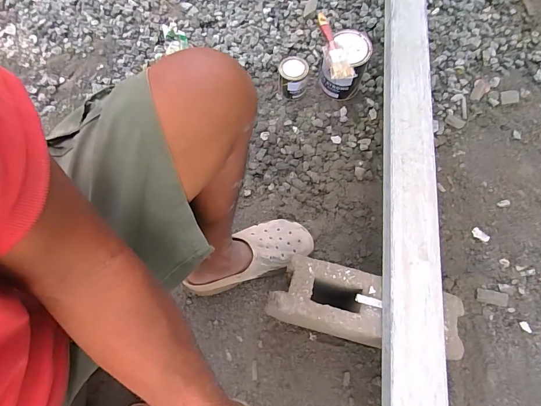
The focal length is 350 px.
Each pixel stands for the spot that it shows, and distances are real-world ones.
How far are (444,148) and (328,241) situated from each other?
389 mm

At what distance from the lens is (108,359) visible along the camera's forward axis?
29.1 cm

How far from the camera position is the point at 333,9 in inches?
40.67

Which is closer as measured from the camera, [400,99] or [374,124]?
[400,99]

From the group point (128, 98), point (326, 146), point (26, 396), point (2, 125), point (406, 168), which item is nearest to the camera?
point (2, 125)

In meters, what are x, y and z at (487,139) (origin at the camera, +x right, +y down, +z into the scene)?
(0.550, -0.160, 0.876)

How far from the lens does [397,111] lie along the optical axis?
63.9 centimetres

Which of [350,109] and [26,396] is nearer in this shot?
[26,396]

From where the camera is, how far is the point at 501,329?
2.296 ft

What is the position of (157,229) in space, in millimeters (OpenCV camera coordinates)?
(-132, 31, 404)

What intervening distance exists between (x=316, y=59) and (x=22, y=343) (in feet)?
3.012

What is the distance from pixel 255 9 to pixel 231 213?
0.795 m

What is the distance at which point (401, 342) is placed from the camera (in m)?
0.488

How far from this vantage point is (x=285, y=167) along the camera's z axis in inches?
33.57

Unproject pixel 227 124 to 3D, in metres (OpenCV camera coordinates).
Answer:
(-0.046, -0.083, 0.365)

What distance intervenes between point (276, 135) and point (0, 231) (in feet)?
2.360

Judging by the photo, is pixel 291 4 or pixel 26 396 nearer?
pixel 26 396

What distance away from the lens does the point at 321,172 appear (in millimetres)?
850

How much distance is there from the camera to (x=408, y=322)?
0.498 metres

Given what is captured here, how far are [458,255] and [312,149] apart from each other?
414 mm

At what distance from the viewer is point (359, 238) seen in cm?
79.2

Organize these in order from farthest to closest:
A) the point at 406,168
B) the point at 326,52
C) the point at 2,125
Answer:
the point at 326,52, the point at 406,168, the point at 2,125

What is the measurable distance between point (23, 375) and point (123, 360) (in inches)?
2.69
